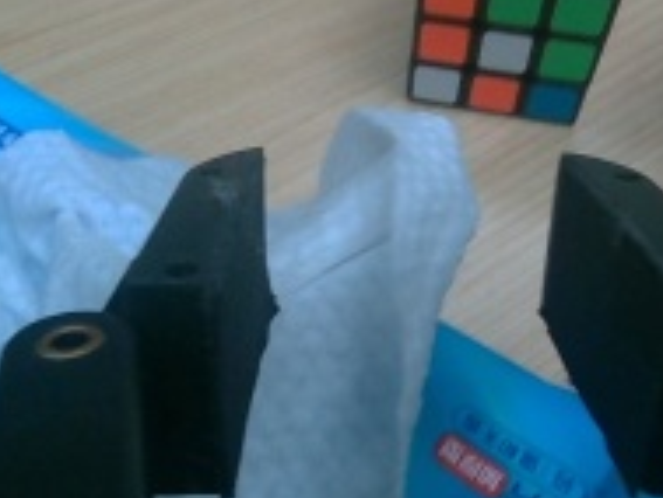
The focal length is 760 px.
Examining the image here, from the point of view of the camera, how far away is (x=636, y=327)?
0.081 metres

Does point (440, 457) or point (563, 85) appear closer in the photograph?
point (440, 457)

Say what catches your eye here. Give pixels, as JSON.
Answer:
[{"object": "wet wipe", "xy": [366, 292]}]

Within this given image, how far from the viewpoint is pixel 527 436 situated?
0.146m

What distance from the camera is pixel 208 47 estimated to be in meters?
0.272

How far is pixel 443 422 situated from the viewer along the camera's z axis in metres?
0.149

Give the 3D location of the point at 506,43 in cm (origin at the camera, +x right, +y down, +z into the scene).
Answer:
(5.2, -6.1, 22.2)

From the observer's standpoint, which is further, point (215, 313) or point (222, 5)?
point (222, 5)

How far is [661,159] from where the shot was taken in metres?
0.237

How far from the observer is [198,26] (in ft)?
0.912

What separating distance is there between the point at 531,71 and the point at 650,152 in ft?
0.157

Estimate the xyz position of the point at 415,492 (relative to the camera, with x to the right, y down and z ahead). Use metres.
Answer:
(0.016, 0.045, 0.145)

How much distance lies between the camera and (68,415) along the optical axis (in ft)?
0.199

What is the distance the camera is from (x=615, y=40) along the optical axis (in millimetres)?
265

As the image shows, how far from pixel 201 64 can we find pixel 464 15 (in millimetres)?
99

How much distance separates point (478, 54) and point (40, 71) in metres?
0.155

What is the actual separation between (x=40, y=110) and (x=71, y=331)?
11.6cm
